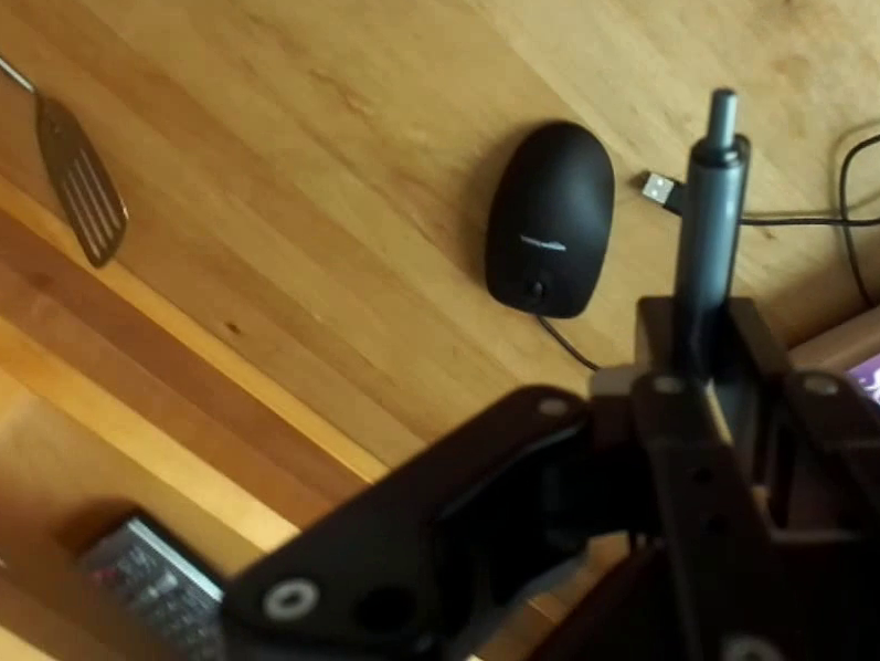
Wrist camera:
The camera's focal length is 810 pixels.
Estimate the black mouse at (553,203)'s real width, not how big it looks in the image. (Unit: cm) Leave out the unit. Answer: 5.8
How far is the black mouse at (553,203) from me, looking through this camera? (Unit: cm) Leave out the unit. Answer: 38.0
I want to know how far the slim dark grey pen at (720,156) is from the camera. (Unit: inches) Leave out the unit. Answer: 5.9
